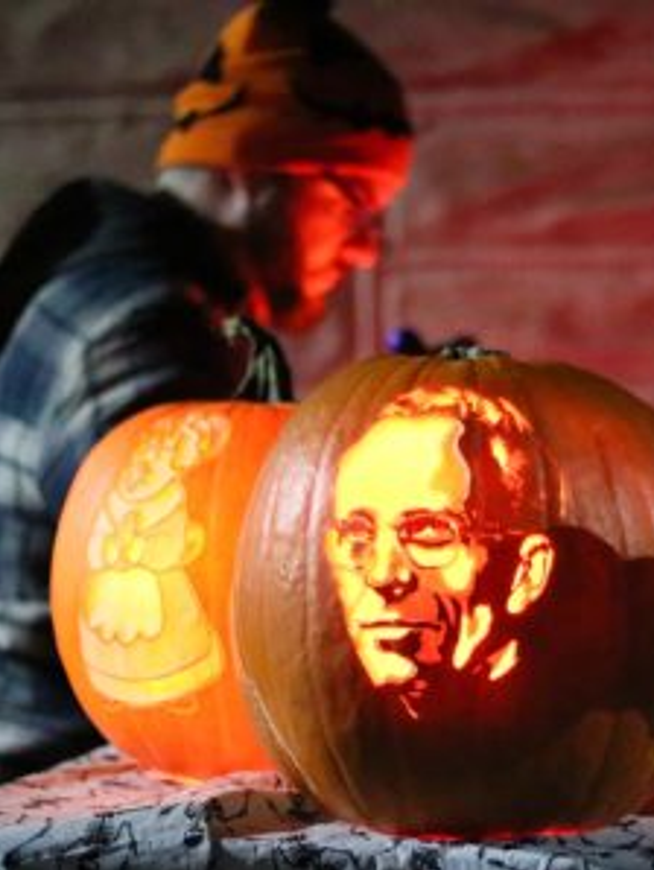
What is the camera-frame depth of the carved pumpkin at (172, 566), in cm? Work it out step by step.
Edge pixels: (179, 402), (158, 771)
True span across the view: about 25.0 cm
Span in pixels = sqrt((179 - 158)^2 + (771 - 402)^2) = 370 px
Focal length: about 3440 px
Distance = focal length * true span / span in pixels = 3440 * 25.0 / 370 = 232.4 cm
